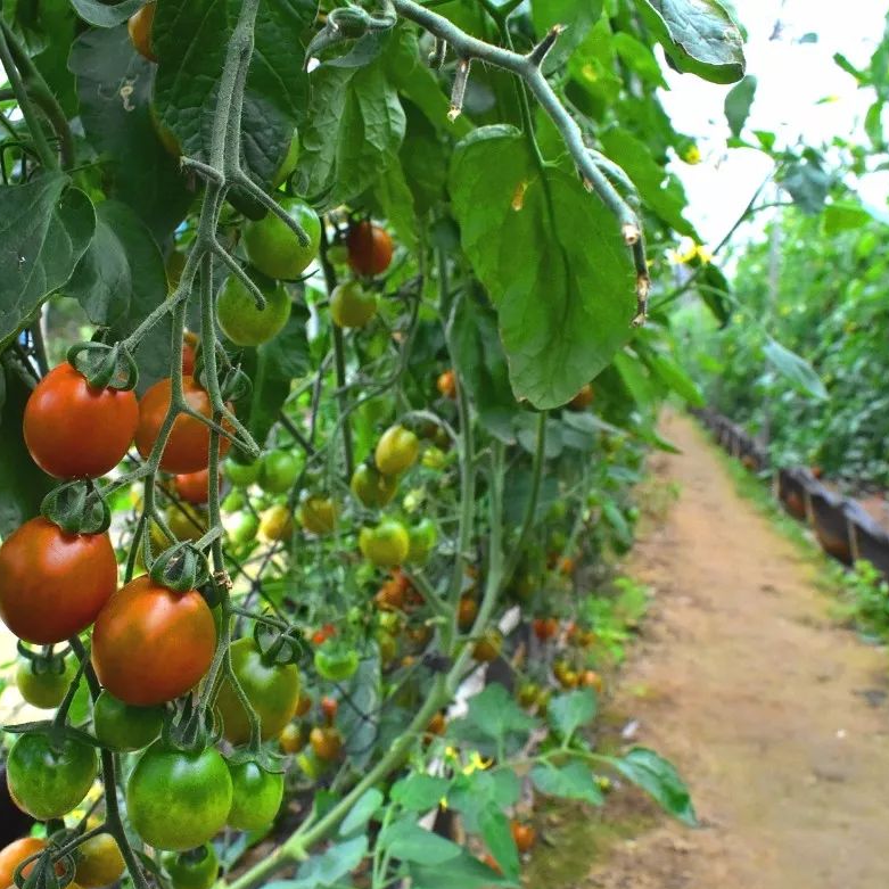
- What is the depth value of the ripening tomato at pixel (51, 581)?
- roughly 12.0 inches
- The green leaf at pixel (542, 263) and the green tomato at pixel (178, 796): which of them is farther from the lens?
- the green leaf
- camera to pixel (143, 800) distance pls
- roughly 12.4 inches
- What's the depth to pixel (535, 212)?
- roughly 16.1 inches
